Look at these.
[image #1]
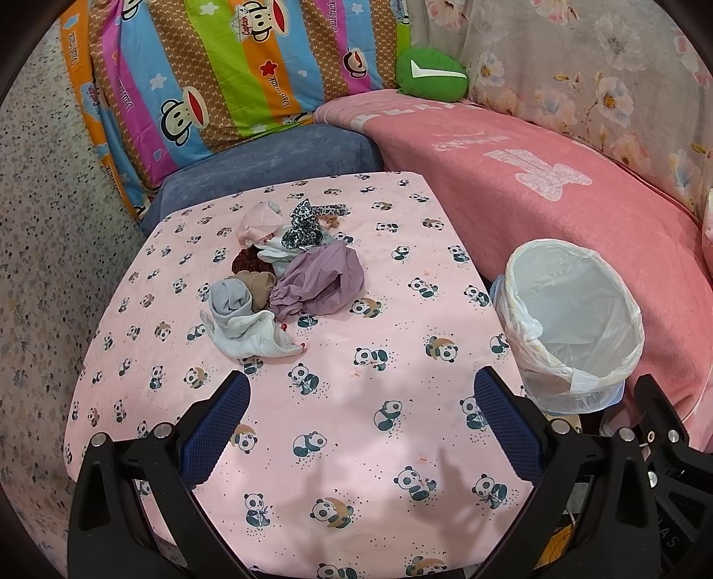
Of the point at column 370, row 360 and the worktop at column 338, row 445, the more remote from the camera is the point at column 370, row 360.
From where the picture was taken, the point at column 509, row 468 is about 18.5 cm away.
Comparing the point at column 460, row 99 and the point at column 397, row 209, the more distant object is the point at column 460, row 99.
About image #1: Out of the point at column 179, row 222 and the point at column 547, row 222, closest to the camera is the point at column 547, row 222.
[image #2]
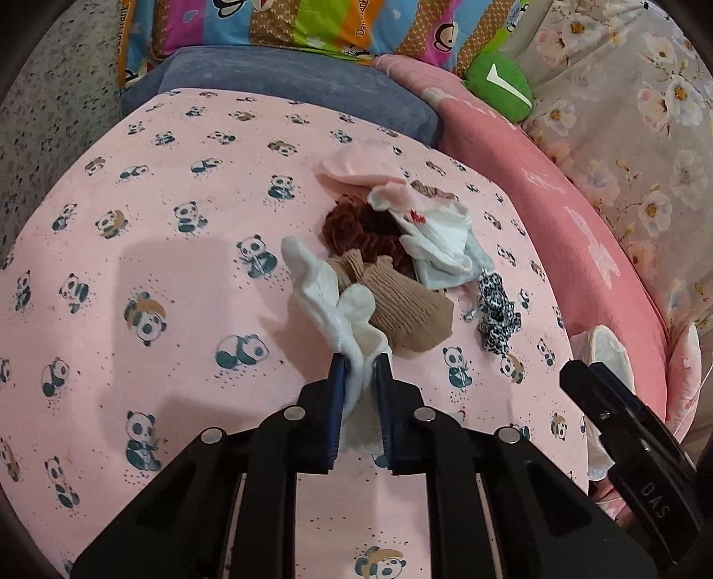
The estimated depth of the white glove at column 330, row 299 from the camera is 13.3 cm.
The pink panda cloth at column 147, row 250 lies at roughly 15.3 cm from the camera.
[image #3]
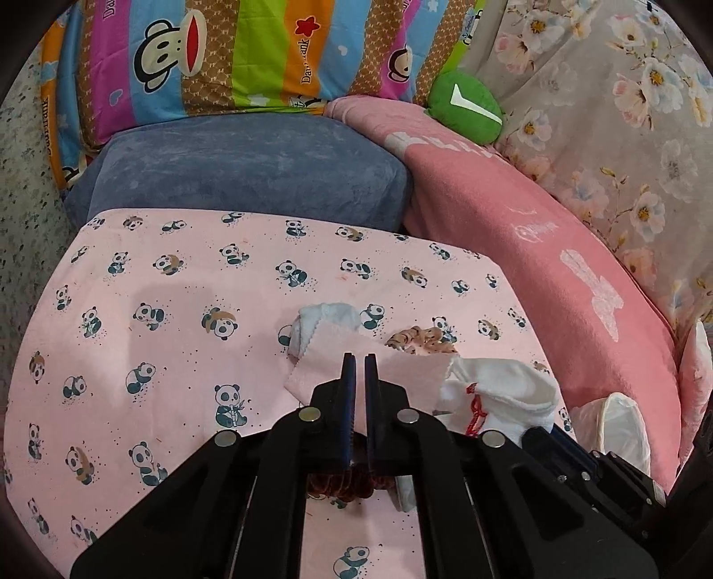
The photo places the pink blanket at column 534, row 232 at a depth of 47.1 cm.
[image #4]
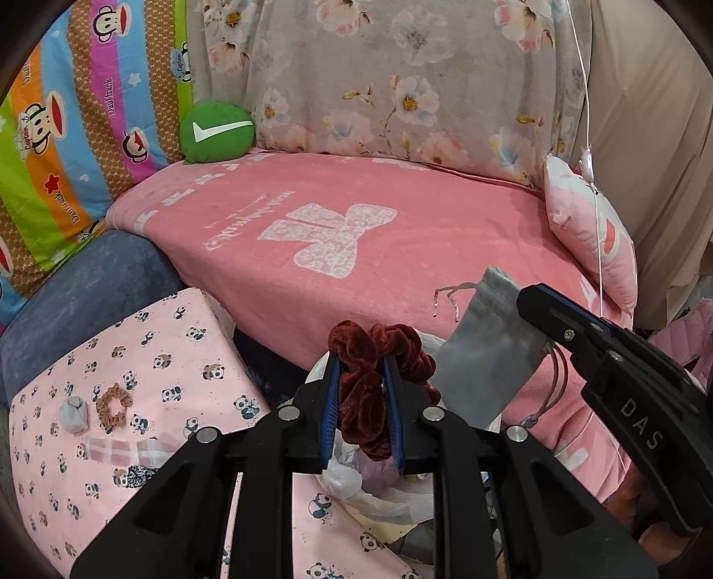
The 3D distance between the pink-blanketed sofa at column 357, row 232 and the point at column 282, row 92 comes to 75.3 cm.
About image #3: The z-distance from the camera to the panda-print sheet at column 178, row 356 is 18.4 cm.
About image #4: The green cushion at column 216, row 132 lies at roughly 88.0 cm from the camera.
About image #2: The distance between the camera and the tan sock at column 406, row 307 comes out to 16.5 cm.
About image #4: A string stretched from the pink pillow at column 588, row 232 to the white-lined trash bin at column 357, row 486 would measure 61.3 cm.
